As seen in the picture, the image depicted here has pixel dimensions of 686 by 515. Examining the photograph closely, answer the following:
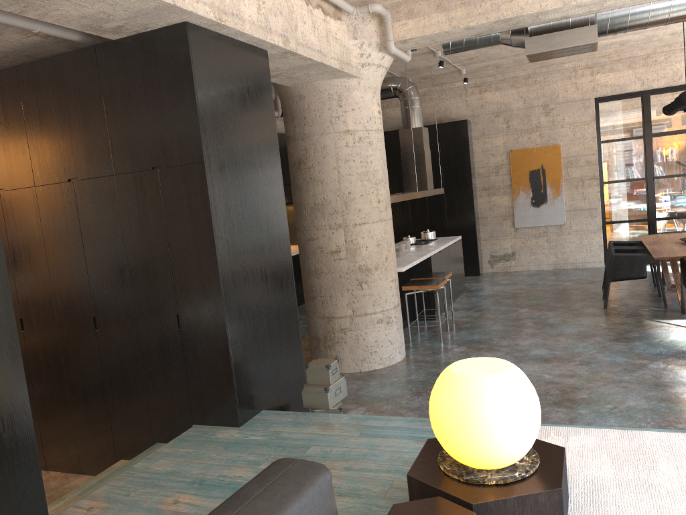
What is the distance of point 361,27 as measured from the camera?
18.9 feet

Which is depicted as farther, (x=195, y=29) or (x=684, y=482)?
(x=195, y=29)

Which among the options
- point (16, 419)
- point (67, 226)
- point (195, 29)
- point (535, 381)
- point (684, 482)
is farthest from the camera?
point (535, 381)

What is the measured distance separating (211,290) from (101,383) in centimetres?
123

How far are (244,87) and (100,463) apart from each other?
2.94 metres

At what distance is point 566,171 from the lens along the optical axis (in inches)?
438

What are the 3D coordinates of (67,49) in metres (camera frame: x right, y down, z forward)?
(-2.05, -1.54, 4.42)

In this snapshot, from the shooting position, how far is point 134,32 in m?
3.71

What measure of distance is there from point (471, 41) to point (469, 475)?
17.2ft

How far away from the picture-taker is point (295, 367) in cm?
462

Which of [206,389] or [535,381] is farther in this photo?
[535,381]

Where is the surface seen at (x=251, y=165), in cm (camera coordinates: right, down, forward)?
(-65, -65, 419)

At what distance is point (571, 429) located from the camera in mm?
3291

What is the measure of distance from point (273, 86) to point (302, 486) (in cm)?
541

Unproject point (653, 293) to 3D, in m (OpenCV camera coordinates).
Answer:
(4.43, 0.51, 8.48)

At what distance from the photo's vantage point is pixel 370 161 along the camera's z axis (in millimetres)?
6176

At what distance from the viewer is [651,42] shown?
9805mm

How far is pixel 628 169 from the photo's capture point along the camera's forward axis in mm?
10947

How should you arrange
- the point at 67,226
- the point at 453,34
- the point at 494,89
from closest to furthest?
the point at 67,226 < the point at 453,34 < the point at 494,89

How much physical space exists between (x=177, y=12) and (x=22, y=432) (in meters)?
2.38

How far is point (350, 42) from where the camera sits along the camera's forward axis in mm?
5749

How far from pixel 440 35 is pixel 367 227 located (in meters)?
2.03

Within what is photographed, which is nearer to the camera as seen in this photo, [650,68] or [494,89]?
[650,68]
